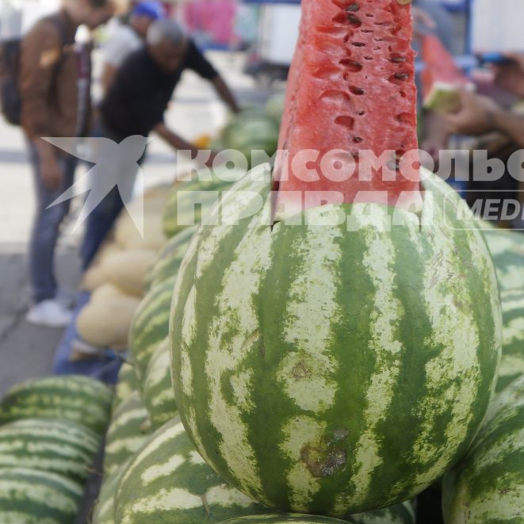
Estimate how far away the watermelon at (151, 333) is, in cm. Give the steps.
Edges: (153, 288), (141, 377)
Physical size ≈ 24.1 cm
Size in the image = √((153 − 141)² + (377 − 288)²) = 90 px
Focal length ≈ 870 px
Distance from the camera = focal length × physical size ÷ size in the image = 870 × 24.1 ÷ 90 = 233.0 cm
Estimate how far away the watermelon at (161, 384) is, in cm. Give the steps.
Edges: (166, 338), (153, 430)
Physical size ≈ 19.7 cm
Size in the image = √((166 − 153)² + (430 − 338)²) = 93 px
Distance from the camera = focal length × physical size ÷ size in the image = 870 × 19.7 ÷ 93 = 184.3 cm
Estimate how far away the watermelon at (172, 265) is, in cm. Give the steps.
Edges: (185, 229), (147, 295)
Physical size ≈ 25.6 cm
Size in the image = √((185 − 147)² + (295 − 229)²) = 76 px
Distance from the camera = focal length × physical size ÷ size in the image = 870 × 25.6 ÷ 76 = 293.1 cm
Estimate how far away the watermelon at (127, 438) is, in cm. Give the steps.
Edges: (142, 400), (105, 475)
Physical size ≈ 20.1 cm
Size in the image = √((142 − 105)² + (475 − 400)²) = 84 px
Distance from the camera = focal length × physical size ÷ size in the image = 870 × 20.1 ÷ 84 = 208.2 cm
